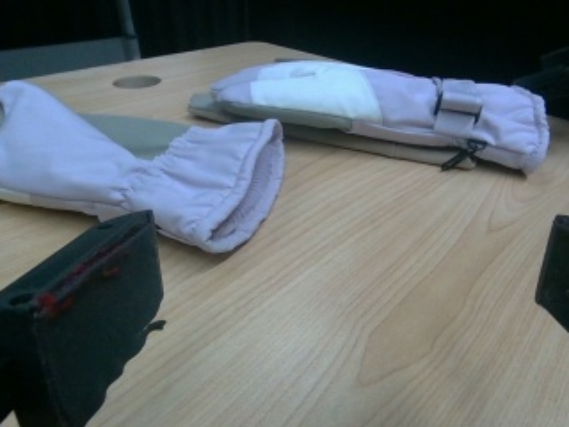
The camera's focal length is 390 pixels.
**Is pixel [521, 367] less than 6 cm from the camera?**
No.

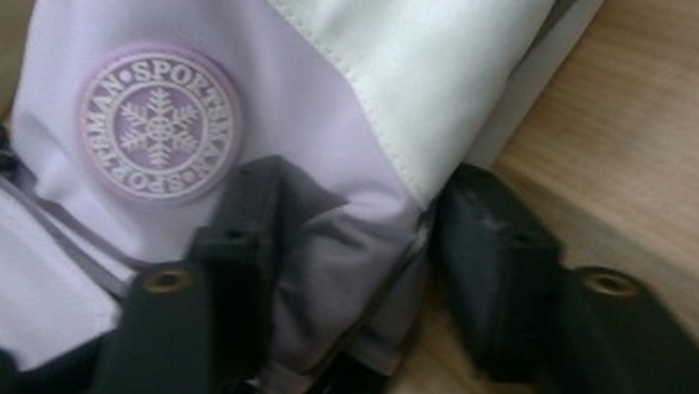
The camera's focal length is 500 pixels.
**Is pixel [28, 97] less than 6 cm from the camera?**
No.

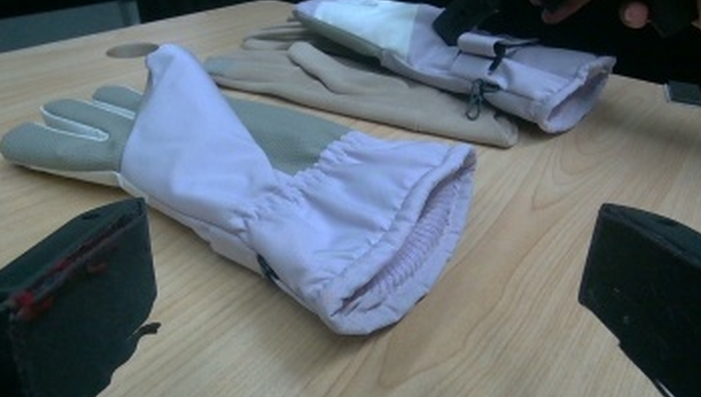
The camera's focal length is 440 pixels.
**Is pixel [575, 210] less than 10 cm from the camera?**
No.

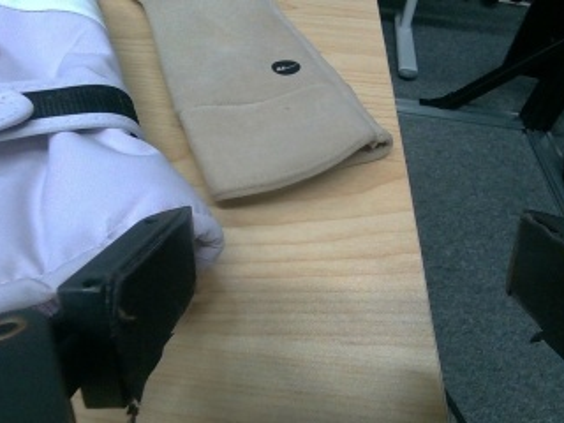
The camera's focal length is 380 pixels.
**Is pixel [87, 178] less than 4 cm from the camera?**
No.

